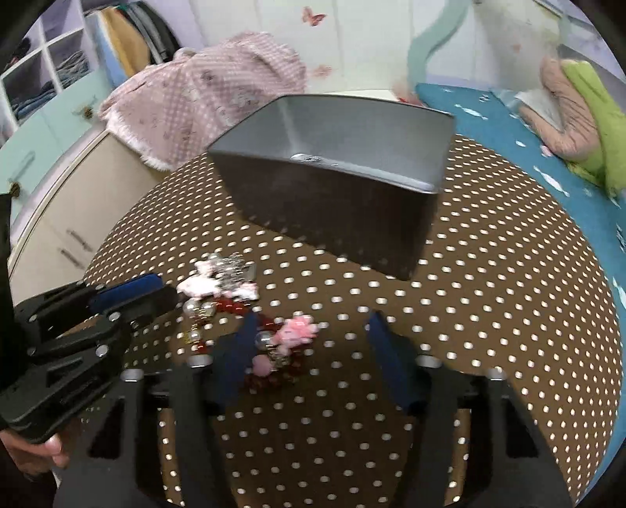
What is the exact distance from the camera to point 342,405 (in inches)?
4.07

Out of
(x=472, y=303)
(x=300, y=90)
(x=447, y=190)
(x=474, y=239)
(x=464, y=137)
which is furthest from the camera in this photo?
(x=300, y=90)

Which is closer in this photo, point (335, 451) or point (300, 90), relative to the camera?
point (335, 451)

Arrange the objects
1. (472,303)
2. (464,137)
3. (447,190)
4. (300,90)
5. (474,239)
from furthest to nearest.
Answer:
(300,90), (464,137), (447,190), (474,239), (472,303)

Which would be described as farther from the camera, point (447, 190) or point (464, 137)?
point (464, 137)

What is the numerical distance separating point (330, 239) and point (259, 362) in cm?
8.2

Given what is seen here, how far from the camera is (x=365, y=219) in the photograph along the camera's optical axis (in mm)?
113

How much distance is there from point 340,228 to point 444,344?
8.7cm

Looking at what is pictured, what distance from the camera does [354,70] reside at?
1.043 meters

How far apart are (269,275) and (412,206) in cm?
10.0

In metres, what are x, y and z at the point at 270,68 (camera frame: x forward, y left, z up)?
(0.794, 0.180, 0.794)

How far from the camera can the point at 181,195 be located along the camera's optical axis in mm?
235

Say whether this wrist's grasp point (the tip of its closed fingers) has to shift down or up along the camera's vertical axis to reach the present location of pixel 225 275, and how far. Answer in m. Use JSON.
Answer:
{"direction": "up", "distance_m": 0.023}

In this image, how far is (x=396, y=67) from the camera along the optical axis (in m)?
0.982

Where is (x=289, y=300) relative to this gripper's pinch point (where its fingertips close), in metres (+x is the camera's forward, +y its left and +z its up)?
(0.014, 0.015, 0.009)

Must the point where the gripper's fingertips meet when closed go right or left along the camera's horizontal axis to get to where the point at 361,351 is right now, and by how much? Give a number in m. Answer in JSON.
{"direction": "right", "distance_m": 0.024}

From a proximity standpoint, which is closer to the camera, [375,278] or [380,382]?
[380,382]

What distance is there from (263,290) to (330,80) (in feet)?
4.596

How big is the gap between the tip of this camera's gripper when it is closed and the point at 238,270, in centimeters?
6.5

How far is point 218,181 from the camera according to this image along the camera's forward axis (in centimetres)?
23.2

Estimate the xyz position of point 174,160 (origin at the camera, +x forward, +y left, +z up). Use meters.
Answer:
(0.733, 0.508, 0.347)

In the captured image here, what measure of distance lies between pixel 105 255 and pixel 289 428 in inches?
10.75

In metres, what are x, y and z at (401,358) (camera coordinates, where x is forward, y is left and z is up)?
(0.075, -0.031, -0.036)

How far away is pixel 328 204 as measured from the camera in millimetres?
119

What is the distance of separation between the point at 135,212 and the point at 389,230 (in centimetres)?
29.5

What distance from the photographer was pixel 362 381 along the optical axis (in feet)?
0.358

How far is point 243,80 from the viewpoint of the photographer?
26.05 inches
